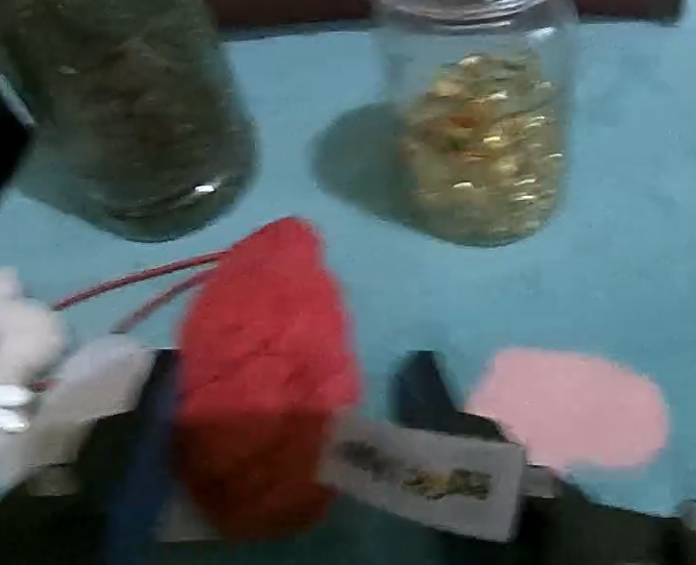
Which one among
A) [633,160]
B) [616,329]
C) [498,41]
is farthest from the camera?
[633,160]

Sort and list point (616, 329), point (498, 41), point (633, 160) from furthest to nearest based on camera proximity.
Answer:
point (633, 160) > point (616, 329) > point (498, 41)

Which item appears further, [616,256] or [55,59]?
[616,256]

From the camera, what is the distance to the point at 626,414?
112mm

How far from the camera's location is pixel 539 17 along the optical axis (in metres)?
0.096

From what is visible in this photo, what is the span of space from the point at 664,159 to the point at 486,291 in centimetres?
6.6

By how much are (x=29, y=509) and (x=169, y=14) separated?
0.351 ft

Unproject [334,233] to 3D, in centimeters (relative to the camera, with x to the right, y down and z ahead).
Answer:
(-0.4, -1.3, 15.4)

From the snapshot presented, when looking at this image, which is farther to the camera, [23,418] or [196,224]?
[196,224]

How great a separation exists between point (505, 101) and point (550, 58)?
1.3cm

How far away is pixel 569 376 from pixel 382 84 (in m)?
0.112

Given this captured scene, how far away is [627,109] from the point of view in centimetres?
15.9

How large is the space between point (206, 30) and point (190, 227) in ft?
0.181

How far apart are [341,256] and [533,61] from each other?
2.70 inches

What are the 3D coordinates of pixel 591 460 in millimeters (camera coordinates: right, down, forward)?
(49, 36, 109)

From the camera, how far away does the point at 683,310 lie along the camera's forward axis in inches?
4.77

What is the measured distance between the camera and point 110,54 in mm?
116

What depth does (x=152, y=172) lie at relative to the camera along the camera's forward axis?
0.144m

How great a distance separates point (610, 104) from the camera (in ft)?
0.527

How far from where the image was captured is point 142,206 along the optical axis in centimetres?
15.3

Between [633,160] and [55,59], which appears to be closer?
[55,59]

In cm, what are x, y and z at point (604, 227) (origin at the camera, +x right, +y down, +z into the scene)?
(6.4, -1.2, 13.8)

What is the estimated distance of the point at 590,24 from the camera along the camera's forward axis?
18.3cm
